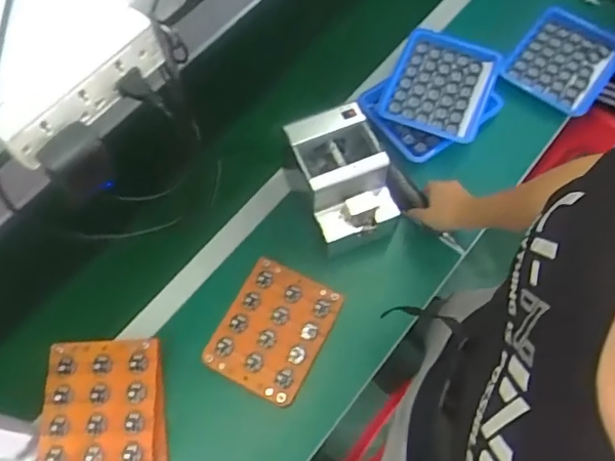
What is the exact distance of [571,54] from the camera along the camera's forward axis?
3.684 ft

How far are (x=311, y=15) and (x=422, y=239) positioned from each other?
498 mm

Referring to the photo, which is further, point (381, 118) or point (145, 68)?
point (381, 118)

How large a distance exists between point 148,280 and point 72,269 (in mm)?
134

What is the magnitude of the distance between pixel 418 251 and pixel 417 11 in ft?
2.015

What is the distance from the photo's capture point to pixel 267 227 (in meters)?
0.970

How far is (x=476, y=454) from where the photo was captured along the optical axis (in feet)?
1.114

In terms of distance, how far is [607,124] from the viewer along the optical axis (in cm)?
136.0

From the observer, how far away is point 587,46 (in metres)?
1.137

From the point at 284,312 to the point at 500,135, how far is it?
0.498 meters

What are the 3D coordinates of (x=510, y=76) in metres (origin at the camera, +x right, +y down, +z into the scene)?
(0.385, -0.292, 1.087)

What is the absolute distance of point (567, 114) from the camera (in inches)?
42.16

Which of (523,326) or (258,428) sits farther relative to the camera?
(258,428)

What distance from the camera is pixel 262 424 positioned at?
100.4 centimetres

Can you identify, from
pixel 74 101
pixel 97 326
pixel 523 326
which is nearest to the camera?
pixel 523 326

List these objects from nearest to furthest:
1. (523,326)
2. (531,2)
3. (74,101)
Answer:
1. (523,326)
2. (74,101)
3. (531,2)

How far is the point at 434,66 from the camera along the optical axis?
1.063 metres

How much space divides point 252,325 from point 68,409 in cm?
28.0

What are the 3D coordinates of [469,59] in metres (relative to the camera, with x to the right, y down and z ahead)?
(0.301, -0.316, 1.065)

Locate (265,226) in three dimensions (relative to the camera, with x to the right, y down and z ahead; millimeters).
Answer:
(-70, -6, 970)

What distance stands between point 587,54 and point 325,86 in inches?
22.10

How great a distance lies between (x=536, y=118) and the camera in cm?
104.2

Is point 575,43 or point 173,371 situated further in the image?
point 575,43
